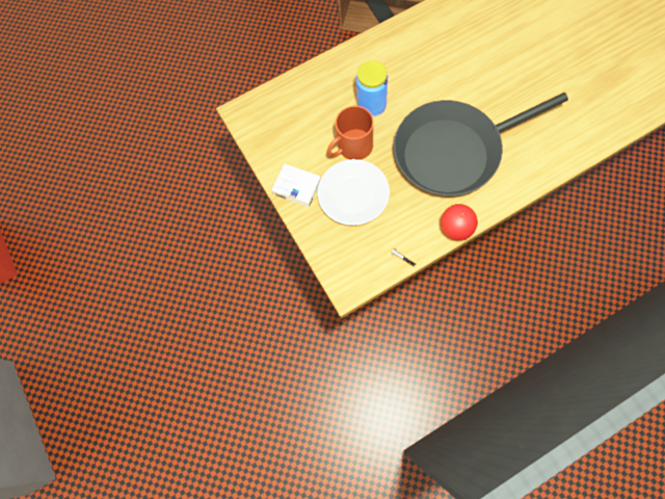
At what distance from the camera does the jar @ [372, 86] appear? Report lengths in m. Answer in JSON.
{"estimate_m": 1.126}
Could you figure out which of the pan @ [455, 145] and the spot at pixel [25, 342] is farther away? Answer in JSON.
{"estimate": "spot at pixel [25, 342]"}
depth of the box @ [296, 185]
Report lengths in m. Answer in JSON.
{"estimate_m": 1.163}
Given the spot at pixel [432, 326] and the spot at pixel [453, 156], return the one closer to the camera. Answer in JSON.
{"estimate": "spot at pixel [453, 156]"}
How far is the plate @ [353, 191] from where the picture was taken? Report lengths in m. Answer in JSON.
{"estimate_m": 1.175}
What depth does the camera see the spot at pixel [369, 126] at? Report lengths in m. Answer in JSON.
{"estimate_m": 1.179}
